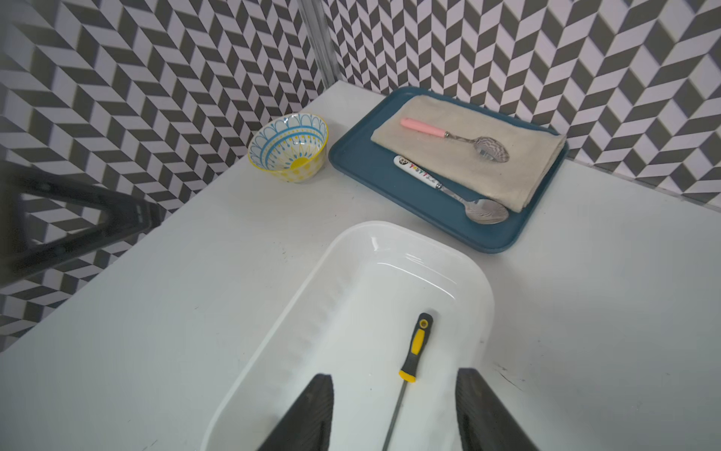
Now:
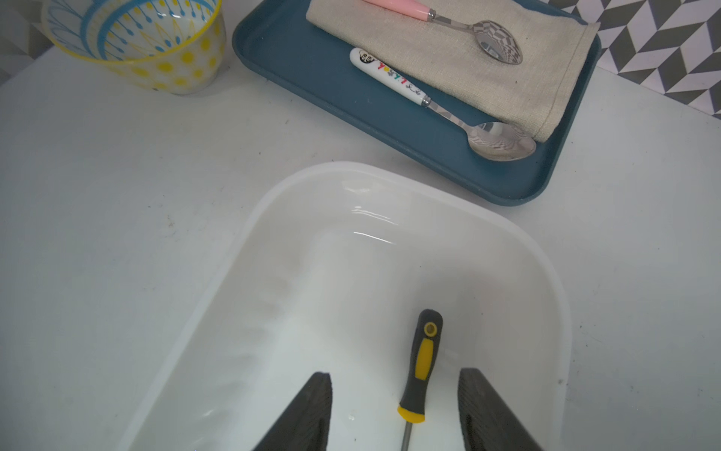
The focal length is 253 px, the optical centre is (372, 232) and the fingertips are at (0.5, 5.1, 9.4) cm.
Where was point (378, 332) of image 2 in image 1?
[391, 324]
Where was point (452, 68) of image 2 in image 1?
[456, 166]
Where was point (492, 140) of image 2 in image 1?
[479, 211]
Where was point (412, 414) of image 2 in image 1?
[408, 375]
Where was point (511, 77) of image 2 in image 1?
[498, 171]
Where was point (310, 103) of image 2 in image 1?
[366, 187]
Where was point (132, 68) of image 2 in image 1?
[281, 173]
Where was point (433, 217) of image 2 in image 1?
[427, 253]
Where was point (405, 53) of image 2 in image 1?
[428, 158]
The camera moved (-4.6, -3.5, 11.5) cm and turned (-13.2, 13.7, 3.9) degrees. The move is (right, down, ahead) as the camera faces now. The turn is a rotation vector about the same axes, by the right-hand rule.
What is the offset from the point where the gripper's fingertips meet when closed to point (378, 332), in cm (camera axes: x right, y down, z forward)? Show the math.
Same point in image 1: (391, 324)
Lens distortion: small
With the camera's turn undone = (391, 324) rotated by (13.2, -13.7, -3.9) degrees = (335, 263)
Shift in y = 263 - 332 = -69 px
Pixels from centre = 263 - 232 = 31 px
Depth = (focal length × move down - pixels from centre × move ahead) / shift = (253 × (-3.5) - 31 × 11.5) / (-69) = (-885.5 - 356.5) / (-69) = -1242 / (-69) = 18.0 cm
Right of the camera ≈ 0.4 cm
Down from the camera ≈ 6.7 cm
Offset = (right, down, depth) - fingertips = (0.4, 6.7, 18.0) - (0.5, 5.1, 9.4) = (-0.1, 1.6, 8.6) cm
Between the fingers? no
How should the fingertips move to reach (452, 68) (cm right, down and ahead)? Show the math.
Same point in image 1: (456, 166)
Lens distortion: small
With the camera's turn undone = (456, 166) rotated by (13.2, -13.7, -3.9) degrees = (390, 100)
Shift in x = 390 - 452 = -62 px
Pixels from centre = 390 - 372 = 18 px
Depth = (focal length × move right - pixels from centre × move ahead) / shift = (253 × (-4.6) - 18 × 11.5) / (-62) = (-1163.8 - 207) / (-62) = -1370.8 / (-62) = 22.1 cm
Right of the camera ≈ 7.0 cm
Down from the camera ≈ -13.4 cm
Offset = (right, down, depth) - fingertips = (7.0, -13.4, 22.1) - (0.5, 5.1, 9.4) = (6.5, -18.5, 12.7) cm
Between the fingers? no
